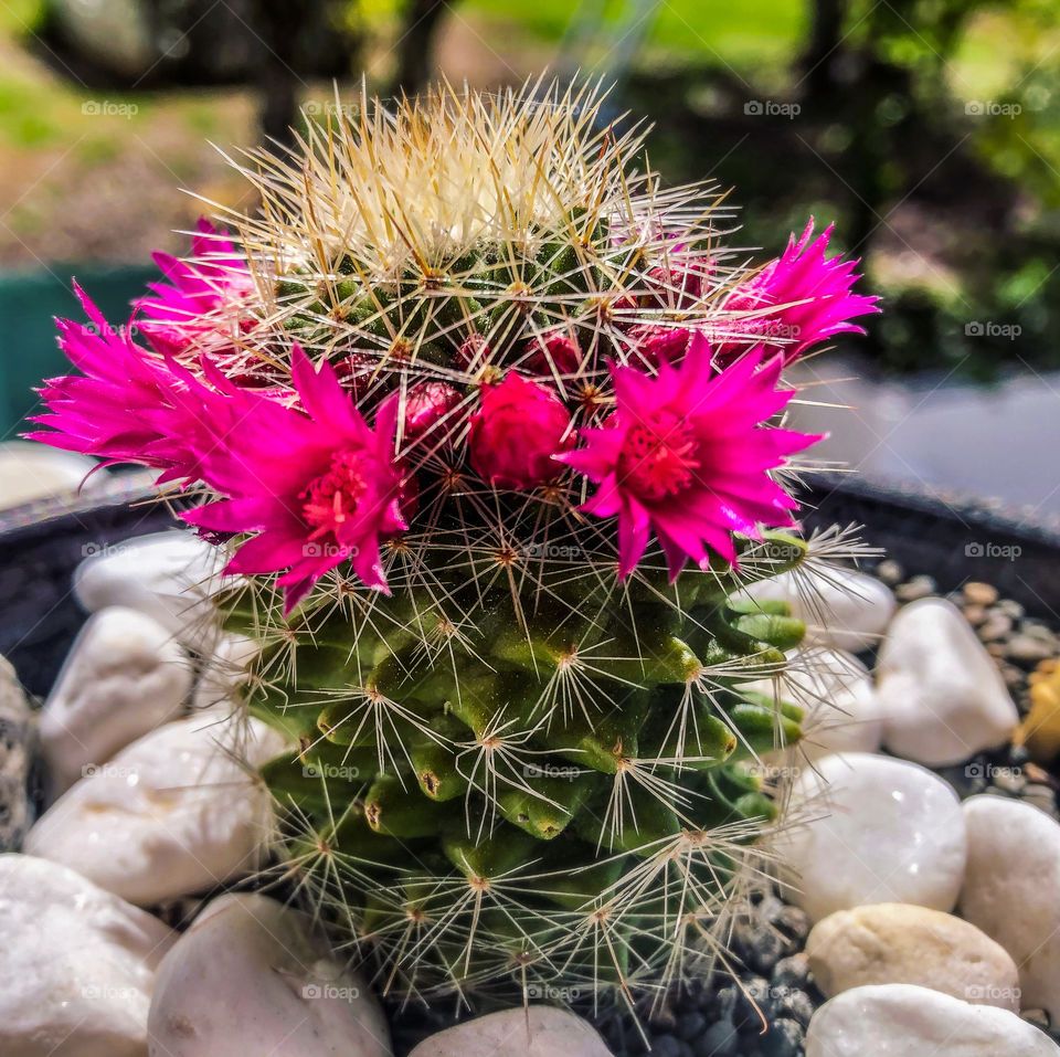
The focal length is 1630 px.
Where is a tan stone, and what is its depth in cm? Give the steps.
Position in the image: (912, 953)
Edges: (811, 938), (1018, 973)
Apparent size = √((1018 - 811)² + (973 - 938)²) = 210 px
Physical size ≈ 2.2 cm
Distance from the camera = focal length · physical size / apparent size = 1630 · 2.2 / 210 = 17.1 cm
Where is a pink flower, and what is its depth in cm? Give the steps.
Position in the image: (304, 481)
Edges: (222, 379), (372, 587)
Apparent size = √((372 - 222)² + (587 - 379)²) = 256 px
Physical size ≈ 2.1 cm
Distance from the camera = focal length · physical size / apparent size = 1630 · 2.1 / 256 = 13.4 cm
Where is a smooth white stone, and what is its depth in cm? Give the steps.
Position in the image: (167, 811)
Edges: (32, 853), (282, 747)
Apparent size = √((282 - 32)² + (853 - 747)²) = 272 px
Physical size ≈ 3.1 cm
Distance from the camera = focal length · physical size / apparent size = 1630 · 3.1 / 272 = 18.6 cm
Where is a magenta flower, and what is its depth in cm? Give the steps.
Position in the image: (690, 456)
Edges: (619, 525), (781, 366)
Apparent size = √((781 - 619)² + (525 - 366)²) = 227 px
Physical size ≈ 1.8 cm
Distance from the camera = focal length · physical size / apparent size = 1630 · 1.8 / 227 = 12.9 cm
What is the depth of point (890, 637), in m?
0.21
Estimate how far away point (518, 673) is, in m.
0.14
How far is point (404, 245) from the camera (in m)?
0.14
